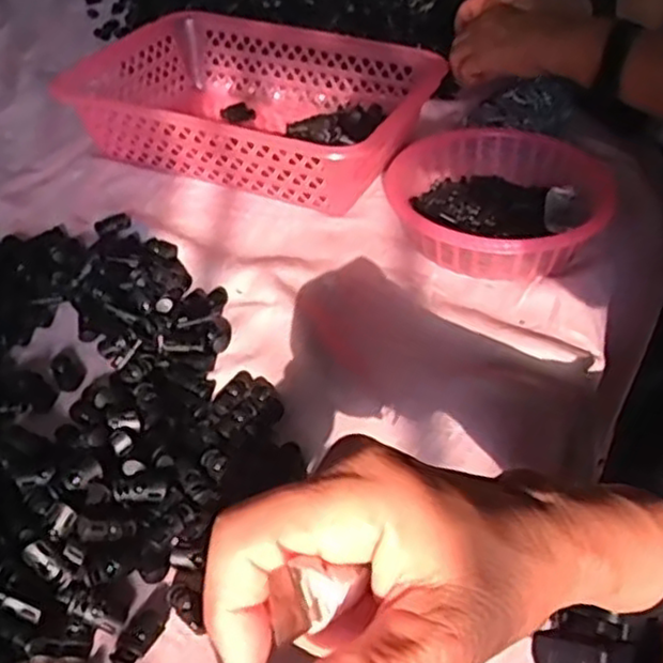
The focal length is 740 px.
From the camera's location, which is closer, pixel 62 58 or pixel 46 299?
pixel 46 299

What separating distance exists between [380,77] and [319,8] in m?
0.194

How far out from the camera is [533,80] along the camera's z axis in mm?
715

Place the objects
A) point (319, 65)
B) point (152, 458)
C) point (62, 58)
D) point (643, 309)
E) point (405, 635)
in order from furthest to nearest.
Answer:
point (62, 58)
point (319, 65)
point (643, 309)
point (152, 458)
point (405, 635)

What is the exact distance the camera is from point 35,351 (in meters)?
0.502

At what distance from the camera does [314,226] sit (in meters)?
0.607

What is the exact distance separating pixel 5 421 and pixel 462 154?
409mm

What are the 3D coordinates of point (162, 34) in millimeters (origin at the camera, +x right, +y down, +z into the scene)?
(-167, -293, 745)

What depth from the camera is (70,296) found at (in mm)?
537

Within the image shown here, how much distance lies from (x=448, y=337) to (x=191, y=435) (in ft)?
0.596

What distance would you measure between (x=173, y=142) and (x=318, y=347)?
9.69 inches

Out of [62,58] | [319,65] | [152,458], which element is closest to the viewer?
[152,458]

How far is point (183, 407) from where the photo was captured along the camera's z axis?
450 mm

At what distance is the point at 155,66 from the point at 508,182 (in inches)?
14.35

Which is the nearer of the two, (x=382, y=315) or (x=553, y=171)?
(x=382, y=315)

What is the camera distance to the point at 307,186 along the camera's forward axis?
0.594 meters

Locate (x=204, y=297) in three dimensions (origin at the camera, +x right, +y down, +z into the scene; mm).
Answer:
(-90, -24, 532)

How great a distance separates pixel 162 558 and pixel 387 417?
15.3cm

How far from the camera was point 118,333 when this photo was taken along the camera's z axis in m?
0.500

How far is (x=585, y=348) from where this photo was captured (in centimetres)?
49.6

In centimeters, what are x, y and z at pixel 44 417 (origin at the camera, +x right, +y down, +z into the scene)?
(-17.6, 5.3, 46.2)

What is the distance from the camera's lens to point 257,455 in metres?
0.426

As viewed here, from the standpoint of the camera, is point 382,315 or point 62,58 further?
point 62,58
